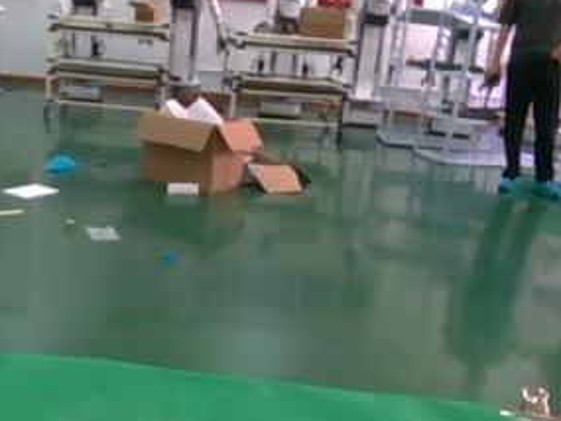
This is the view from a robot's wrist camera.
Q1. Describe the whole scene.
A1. A workshop-like room has a shiny floor with an open cardboard box and scattered bits of paper and blue litter on it. Metal carts and racks stand along the back, and a person in dark clothes and blue shoe covers is at the right. A bright green surface runs along the bottom of the view.

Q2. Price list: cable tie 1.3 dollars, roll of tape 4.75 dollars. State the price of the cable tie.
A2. The cable tie costs 1.3 dollars.

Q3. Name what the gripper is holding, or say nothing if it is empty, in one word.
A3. Nothing

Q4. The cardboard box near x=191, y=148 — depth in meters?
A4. 4.28 m

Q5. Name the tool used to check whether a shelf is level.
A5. A spirit level

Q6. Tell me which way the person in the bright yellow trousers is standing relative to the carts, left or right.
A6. The person is to the right of the carts, but their trousers are black, not bright yellow.

